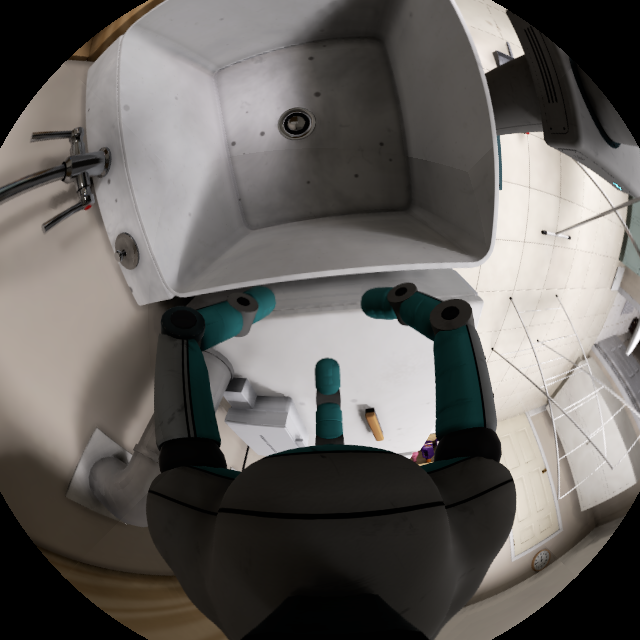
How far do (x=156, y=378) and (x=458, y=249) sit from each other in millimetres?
351

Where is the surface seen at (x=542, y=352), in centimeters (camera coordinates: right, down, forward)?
(224.8, 32.8, 137.1)

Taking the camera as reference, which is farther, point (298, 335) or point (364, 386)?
point (364, 386)

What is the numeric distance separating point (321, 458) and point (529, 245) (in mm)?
1665

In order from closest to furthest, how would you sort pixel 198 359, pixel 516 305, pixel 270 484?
pixel 270 484 → pixel 198 359 → pixel 516 305

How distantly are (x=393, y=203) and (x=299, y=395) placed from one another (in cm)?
49.5

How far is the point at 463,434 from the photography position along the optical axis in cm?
4.9

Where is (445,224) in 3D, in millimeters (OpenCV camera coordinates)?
(221, -168, 316)

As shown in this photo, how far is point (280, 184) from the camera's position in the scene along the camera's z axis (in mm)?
458

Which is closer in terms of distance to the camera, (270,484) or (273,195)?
(270,484)

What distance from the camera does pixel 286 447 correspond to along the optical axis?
0.444 meters

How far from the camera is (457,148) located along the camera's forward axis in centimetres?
20.5

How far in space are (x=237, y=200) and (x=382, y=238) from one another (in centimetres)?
39.4

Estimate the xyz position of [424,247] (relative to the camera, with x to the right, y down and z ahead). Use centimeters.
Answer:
(15.0, -10.4, 27.9)

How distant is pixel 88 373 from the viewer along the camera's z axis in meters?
0.204

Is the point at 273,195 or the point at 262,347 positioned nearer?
the point at 262,347

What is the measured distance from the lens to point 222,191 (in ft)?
1.368

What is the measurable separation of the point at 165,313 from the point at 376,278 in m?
0.344

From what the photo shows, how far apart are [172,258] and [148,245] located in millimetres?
52

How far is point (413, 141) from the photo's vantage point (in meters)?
0.330

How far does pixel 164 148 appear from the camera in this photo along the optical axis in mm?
226

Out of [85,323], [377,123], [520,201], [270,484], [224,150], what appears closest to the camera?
[270,484]

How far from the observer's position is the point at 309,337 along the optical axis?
338 millimetres
